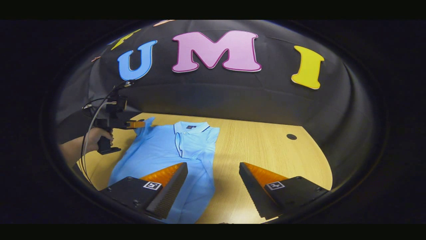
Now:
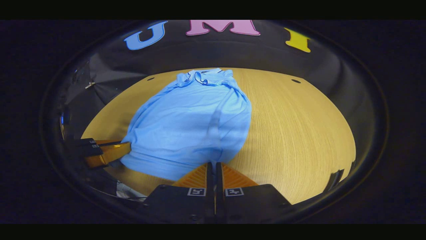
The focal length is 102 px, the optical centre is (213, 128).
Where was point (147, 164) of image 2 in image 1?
out of view
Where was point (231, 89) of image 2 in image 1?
[203, 170]
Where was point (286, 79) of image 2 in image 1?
[279, 135]
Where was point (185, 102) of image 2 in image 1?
hidden
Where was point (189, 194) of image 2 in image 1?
on the gripper
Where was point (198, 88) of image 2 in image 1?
[169, 161]
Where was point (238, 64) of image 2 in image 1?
[227, 116]
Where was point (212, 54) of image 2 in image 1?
[198, 103]
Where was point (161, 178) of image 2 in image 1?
out of view
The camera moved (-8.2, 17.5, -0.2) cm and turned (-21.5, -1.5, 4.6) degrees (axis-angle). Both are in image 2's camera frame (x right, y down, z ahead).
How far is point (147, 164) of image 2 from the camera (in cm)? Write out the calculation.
Match in image 1: out of view, so can't triangulate
Depth by eye ≈ 15.2 cm
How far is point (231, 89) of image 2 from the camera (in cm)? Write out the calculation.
Match in image 1: (203, 170)
Lens distortion: too large to triangulate
Depth by eye ≈ 29.8 cm
